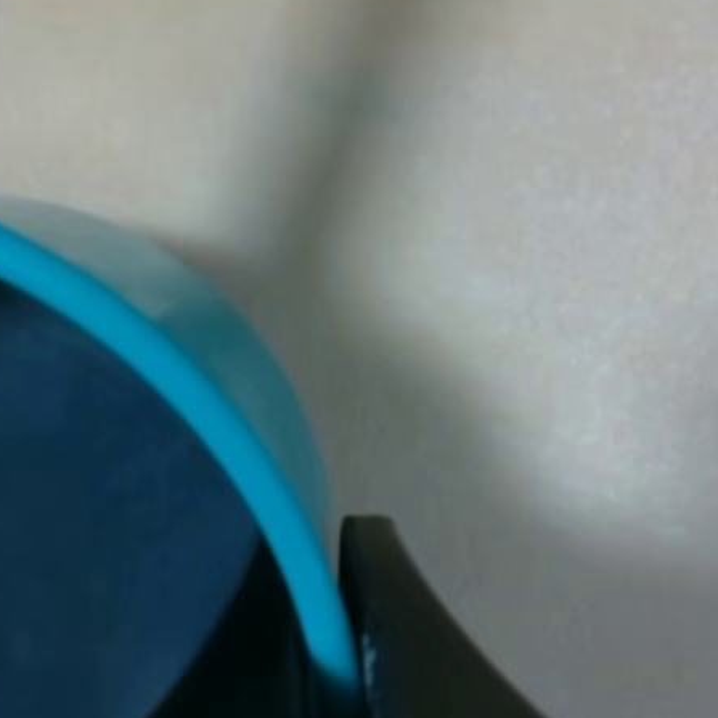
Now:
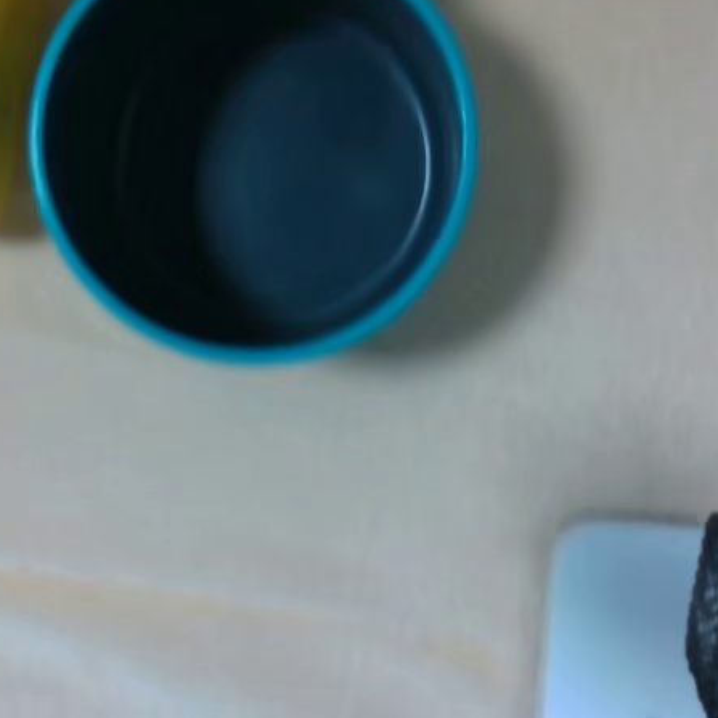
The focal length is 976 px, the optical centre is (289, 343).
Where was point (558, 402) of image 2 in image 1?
out of view
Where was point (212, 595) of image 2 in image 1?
out of view
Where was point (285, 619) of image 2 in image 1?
out of view
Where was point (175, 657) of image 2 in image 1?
out of view
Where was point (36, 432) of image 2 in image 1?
out of view
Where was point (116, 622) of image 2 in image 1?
out of view
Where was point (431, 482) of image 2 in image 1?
out of view
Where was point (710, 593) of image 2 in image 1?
on the gripper
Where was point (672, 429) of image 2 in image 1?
out of view
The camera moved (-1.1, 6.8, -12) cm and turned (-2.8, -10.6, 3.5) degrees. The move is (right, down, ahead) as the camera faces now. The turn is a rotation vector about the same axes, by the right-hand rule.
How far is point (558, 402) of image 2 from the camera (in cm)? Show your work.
Match in image 1: out of view, so can't triangulate
Depth ≈ 30.1 cm
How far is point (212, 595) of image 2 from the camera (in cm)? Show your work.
Match in image 1: out of view, so can't triangulate
Depth ≈ 31.7 cm
